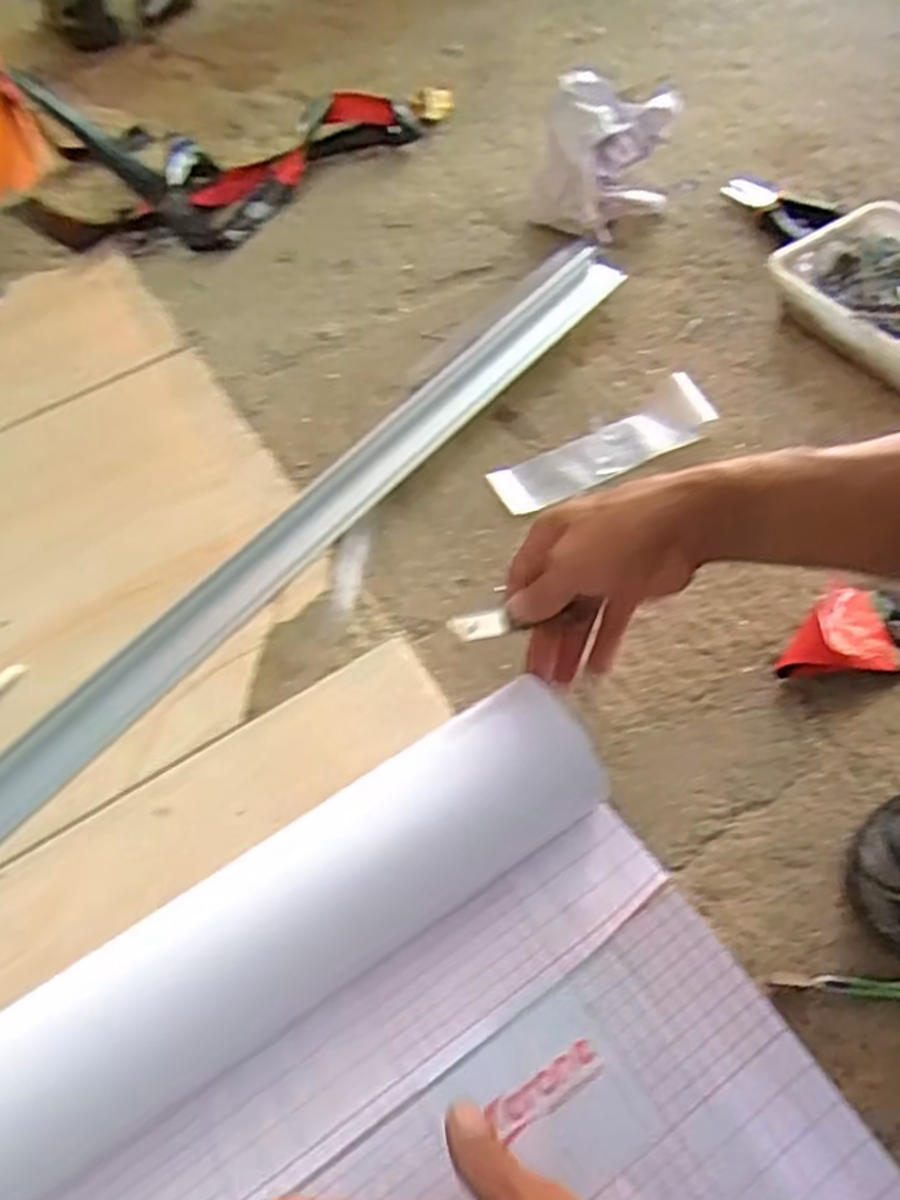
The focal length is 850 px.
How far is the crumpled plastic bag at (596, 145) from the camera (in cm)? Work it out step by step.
Edge pixels: (604, 77), (572, 235)
Actual size ≈ 17.1 cm
Size in the image = √((604 - 572)² + (235 - 77)²) = 161 px
Distance from the camera = focal length × actual size / size in the image = 850 × 17.1 / 161 = 90.3 cm
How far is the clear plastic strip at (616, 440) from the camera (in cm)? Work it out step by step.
Edge pixels: (504, 505), (705, 397)
Actual size ≈ 19.5 cm
Size in the image = √((705 - 504)² + (505 - 397)²) = 228 px
Distance from the camera = focal length × actual size / size in the image = 850 × 19.5 / 228 = 72.7 cm
